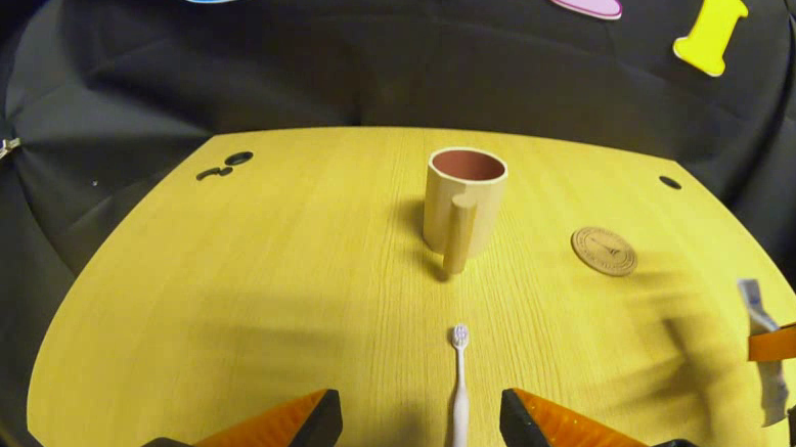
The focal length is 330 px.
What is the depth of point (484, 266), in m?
0.336
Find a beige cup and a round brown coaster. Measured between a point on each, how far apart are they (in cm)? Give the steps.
Beige cup: at (463, 170), depth: about 34.4 cm
Round brown coaster: at (601, 247), depth: about 36.9 cm
Difference in the image plane: about 20.2 cm
Depth difference = 36.9 - 34.4 = 2.5 cm
Total distance = sqrt(difference in the image plane^2 + depth difference^2) = sqrt(20.2^2 + 2.5^2) = 20.4 cm
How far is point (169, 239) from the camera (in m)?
0.325
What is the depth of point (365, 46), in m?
0.440
